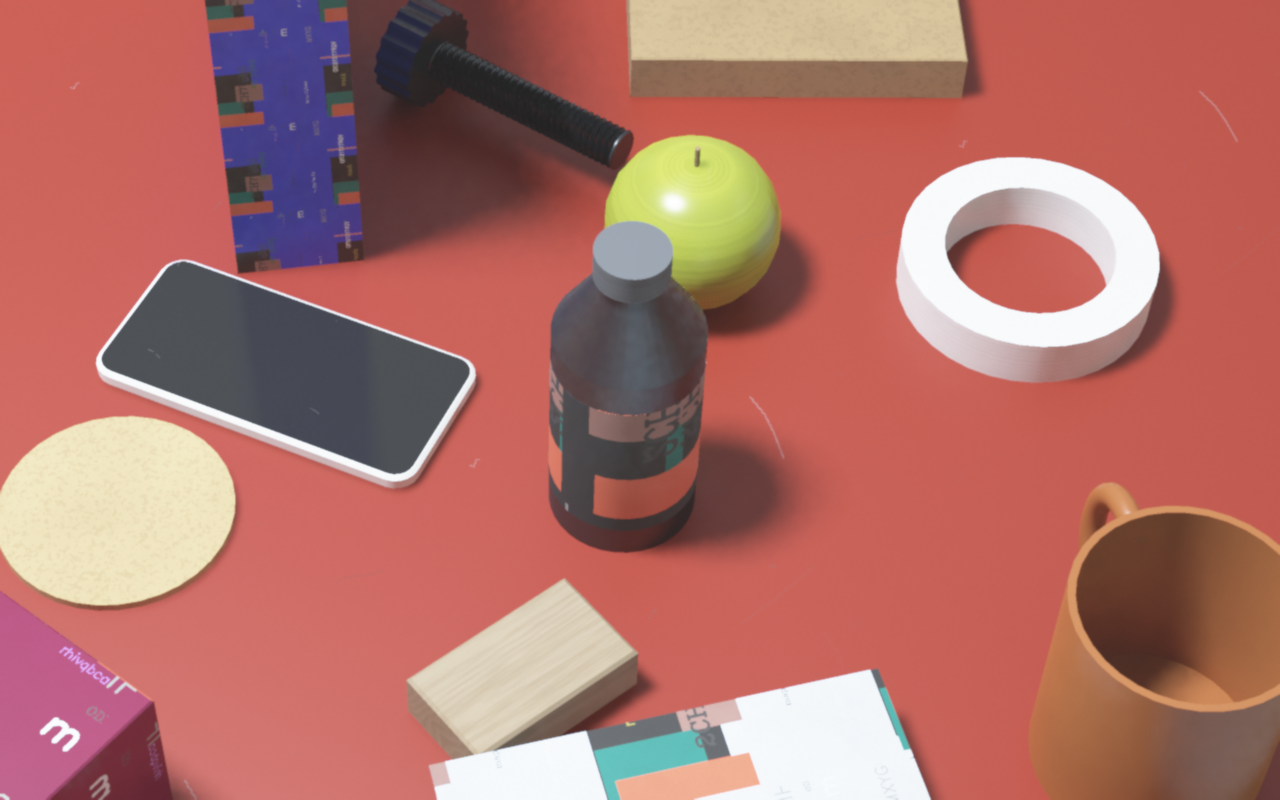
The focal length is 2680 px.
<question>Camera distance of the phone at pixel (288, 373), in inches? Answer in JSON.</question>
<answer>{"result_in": 44.9}</answer>
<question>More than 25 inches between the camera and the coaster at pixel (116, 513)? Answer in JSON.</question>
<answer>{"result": true}</answer>
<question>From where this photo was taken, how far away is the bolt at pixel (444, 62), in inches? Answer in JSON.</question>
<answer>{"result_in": 48.6}</answer>
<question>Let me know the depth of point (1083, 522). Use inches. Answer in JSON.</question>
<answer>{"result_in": 41.4}</answer>
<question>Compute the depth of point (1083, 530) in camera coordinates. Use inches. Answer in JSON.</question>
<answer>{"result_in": 41.5}</answer>
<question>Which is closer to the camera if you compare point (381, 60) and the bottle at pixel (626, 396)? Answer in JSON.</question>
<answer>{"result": "bottle at pixel (626, 396)"}</answer>
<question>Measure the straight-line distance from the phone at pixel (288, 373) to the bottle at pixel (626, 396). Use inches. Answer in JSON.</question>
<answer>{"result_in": 7.4}</answer>
